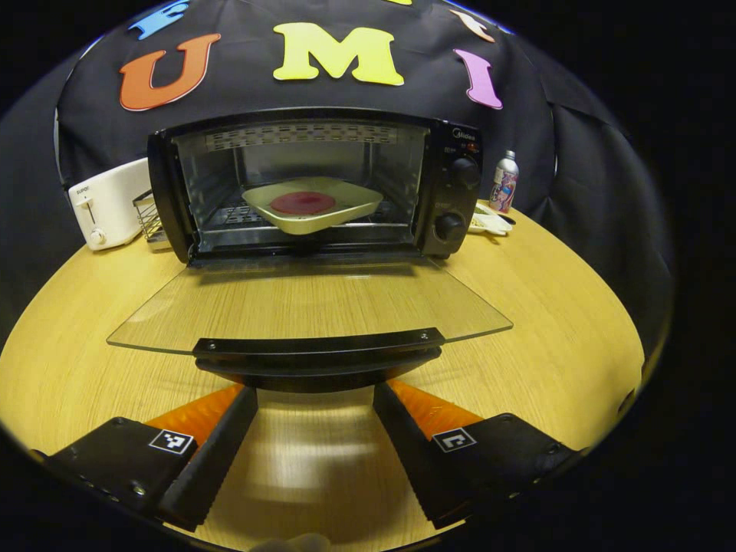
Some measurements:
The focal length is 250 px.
Taking depth into account, point (175,202) and point (172,203) are 0.003 metres apart.
Between point (476,343) and point (253,346), the object deeper in the scene is point (476,343).
Looking at point (429,277) and point (172,203), the camera sits closer to point (172,203).
The camera sees point (175,202) at a depth of 0.174 metres.
Measured point to point, point (476,343) and point (234,261) are 0.253 metres apart.
